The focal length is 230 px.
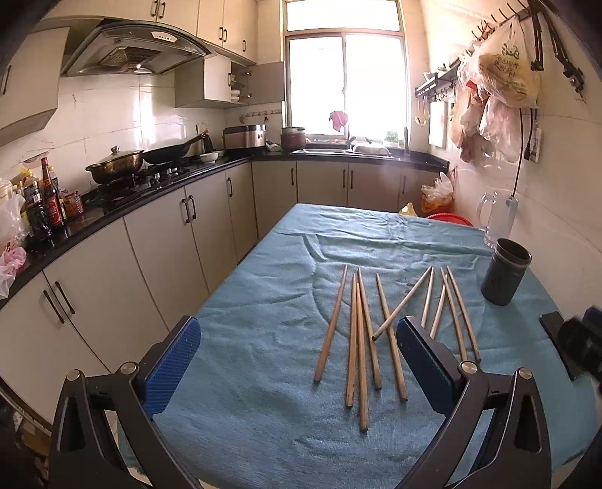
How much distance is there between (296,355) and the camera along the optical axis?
25.3cm

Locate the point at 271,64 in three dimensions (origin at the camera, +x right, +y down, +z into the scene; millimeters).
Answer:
(-262, -1759, 1659)

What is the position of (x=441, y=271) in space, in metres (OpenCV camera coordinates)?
(0.276, 0.041, 0.387)

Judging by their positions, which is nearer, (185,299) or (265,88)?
(185,299)

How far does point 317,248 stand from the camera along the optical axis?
476 mm

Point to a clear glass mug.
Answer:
(498, 218)

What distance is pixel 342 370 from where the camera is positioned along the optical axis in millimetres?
233

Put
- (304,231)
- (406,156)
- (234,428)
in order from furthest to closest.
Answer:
(406,156)
(304,231)
(234,428)

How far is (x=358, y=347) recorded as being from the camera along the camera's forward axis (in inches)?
10.15

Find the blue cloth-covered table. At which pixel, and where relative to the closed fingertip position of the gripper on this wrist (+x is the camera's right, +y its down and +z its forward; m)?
(263, 413), offset (-0.035, 0.128, 0.056)

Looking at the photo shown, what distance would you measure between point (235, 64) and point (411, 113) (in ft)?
5.38

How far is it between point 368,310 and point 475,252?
37.1 cm

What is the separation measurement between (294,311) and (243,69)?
2.39 metres

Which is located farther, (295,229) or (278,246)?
(295,229)

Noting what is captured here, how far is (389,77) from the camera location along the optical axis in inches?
60.53

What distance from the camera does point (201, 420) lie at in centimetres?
17.0

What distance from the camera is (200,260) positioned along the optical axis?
1.22 m

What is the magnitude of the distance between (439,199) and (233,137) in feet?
4.89

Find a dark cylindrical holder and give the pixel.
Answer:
(504,272)

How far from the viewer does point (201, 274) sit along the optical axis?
1.25m
